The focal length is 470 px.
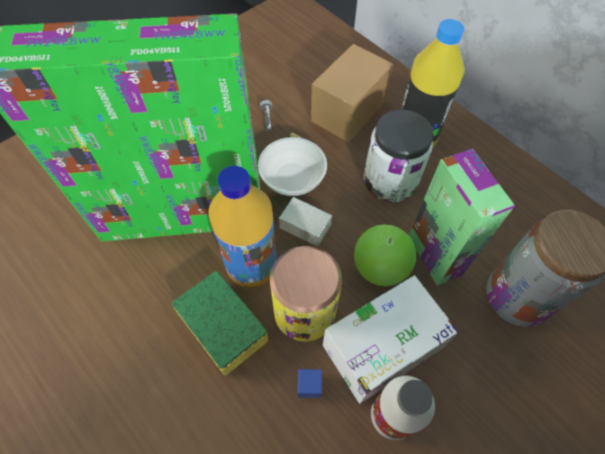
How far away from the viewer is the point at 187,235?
2.070ft

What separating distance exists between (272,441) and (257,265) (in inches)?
7.52

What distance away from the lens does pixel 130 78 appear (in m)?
0.40

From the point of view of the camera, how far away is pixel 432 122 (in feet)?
2.12

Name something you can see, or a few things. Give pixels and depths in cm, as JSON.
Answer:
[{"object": "jar", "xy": [398, 155], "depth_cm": 56.8}, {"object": "bolt", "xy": [266, 109], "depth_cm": 72.4}, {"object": "bottle", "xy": [243, 228], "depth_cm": 47.5}]

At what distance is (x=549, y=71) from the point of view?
0.82 meters

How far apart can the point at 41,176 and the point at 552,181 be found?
28.79 inches

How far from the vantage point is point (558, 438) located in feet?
1.67

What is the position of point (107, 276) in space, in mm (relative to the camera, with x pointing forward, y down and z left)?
(602, 62, 245)

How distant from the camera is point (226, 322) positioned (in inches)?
21.03

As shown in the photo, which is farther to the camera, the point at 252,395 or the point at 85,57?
the point at 252,395

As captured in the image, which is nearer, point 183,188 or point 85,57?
point 85,57

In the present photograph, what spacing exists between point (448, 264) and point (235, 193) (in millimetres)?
266

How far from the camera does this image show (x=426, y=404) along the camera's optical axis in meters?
0.42

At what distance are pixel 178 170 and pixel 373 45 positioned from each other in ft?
1.55

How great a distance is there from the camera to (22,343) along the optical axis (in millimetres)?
560

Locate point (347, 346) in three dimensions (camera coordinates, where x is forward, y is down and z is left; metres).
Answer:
(0.493, 0.125, -0.048)
